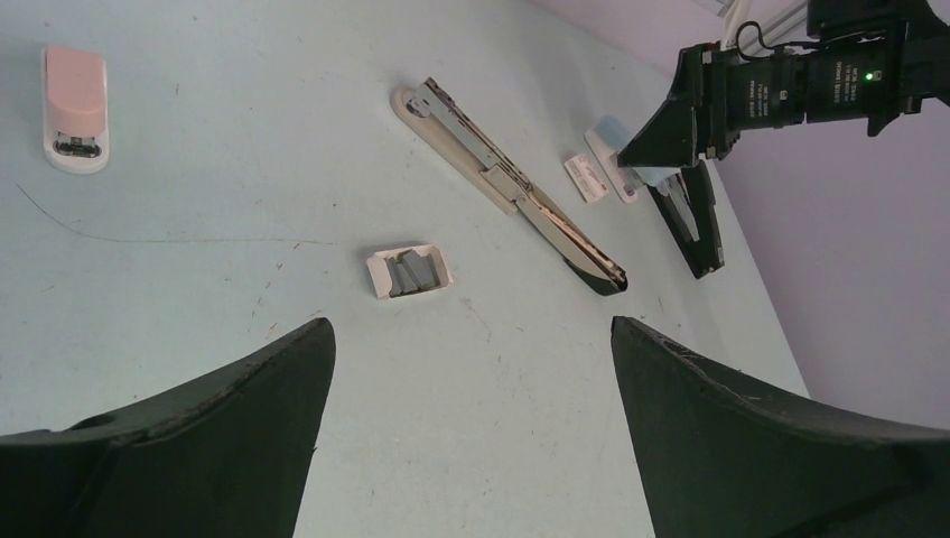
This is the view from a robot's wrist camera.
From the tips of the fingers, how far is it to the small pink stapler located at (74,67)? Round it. 0.26 m.
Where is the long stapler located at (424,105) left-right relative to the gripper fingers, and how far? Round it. 0.04 m to the left.
